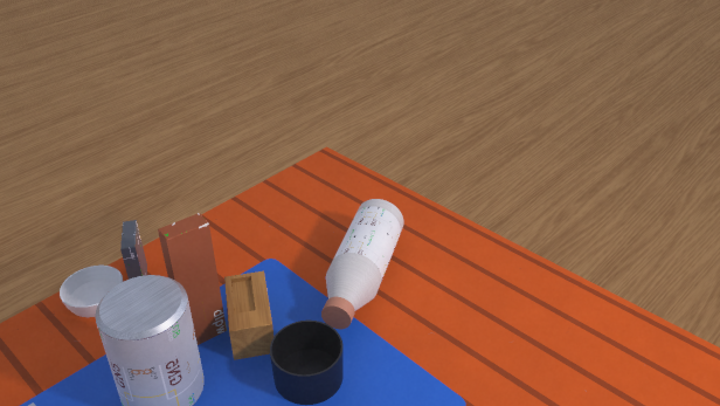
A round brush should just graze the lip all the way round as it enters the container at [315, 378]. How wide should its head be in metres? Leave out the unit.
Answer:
0.06
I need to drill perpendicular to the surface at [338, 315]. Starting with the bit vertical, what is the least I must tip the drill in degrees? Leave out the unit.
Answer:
89
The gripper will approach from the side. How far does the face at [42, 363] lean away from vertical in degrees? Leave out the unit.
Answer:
90
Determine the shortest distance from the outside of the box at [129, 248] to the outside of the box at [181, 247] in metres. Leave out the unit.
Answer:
0.08
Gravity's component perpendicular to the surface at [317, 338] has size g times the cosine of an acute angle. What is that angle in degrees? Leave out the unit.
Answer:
89
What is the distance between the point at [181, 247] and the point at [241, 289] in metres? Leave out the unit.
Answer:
0.10
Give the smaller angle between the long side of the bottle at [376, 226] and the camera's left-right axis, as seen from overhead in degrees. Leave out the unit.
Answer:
73
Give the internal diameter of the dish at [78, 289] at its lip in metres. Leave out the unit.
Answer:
0.06
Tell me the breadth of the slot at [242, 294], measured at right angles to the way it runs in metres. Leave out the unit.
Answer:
0.02
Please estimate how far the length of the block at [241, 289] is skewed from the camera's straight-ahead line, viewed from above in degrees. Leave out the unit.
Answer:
12
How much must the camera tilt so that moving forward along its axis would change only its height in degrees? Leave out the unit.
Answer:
54
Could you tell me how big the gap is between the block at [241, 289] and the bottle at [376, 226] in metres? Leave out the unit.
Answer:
0.05
